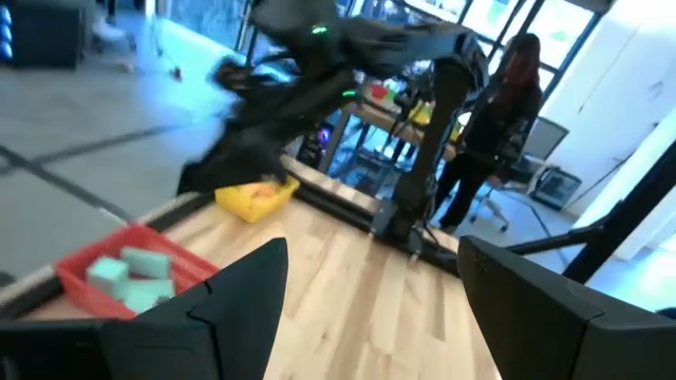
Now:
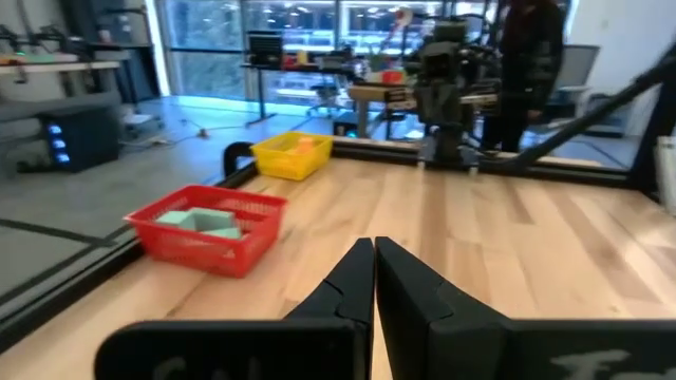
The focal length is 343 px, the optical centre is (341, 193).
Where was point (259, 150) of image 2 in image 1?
hidden
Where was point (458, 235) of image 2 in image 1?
[375, 340]
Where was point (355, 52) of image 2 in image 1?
hidden
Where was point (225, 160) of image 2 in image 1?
[185, 174]
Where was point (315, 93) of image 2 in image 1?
hidden
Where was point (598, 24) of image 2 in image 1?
[576, 108]
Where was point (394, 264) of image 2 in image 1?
on the gripper
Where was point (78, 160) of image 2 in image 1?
[25, 58]
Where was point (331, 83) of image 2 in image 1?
hidden
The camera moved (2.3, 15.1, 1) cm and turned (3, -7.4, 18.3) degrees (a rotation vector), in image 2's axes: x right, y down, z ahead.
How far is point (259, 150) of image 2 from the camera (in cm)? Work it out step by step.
Match in image 1: hidden, so can't triangulate
Depth ≈ 64.6 cm
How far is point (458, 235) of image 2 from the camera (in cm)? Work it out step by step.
Match in image 1: (375, 340)
Lens distortion: small
Without the rotation = (375, 340) rotated by (-3, 7.4, -18.3) degrees = (472, 340)
Shift in y = 340 − 235 = 105 px
Pixels from centre = 340 − 193 = 147 px
Depth = (focal length × move down − pixels from centre × move ahead) ÷ shift = (343 × 15.1 − 147 × 1) ÷ 105 = (5179.3 − 147) ÷ 105 = 5032.3 ÷ 105 = 47.9 cm
